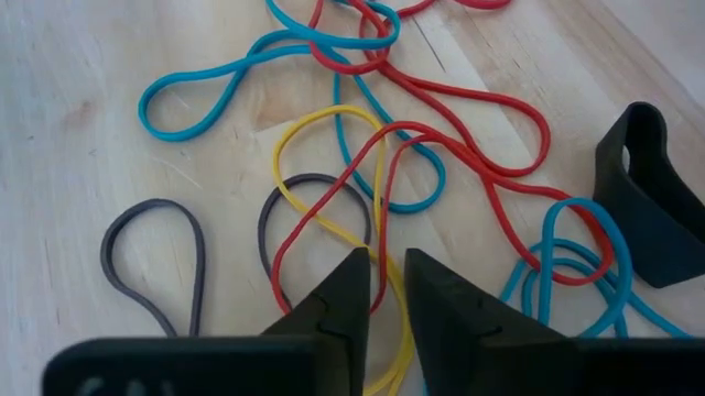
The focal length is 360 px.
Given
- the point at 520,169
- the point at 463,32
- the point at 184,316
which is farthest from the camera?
the point at 463,32

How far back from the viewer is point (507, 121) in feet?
0.438

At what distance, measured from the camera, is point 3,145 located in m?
0.120

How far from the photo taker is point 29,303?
104mm

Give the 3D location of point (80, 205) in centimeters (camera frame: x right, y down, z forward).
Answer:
(-8.9, 0.1, 11.5)

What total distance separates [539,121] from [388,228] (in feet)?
0.235

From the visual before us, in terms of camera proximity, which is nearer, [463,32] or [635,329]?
[635,329]

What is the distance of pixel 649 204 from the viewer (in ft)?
0.342

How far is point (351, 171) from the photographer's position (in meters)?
0.120

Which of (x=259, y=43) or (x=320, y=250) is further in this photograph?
(x=259, y=43)

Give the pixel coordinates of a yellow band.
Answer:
(378, 196)

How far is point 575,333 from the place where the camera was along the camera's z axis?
108 millimetres

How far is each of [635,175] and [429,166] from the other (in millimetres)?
66

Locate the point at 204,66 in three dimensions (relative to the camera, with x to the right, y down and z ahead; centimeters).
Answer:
(-5.8, -5.2, 13.5)

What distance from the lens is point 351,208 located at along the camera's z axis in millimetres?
118

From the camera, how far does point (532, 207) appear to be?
4.79 inches

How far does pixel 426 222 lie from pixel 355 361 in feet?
0.212

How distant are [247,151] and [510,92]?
10.2 centimetres
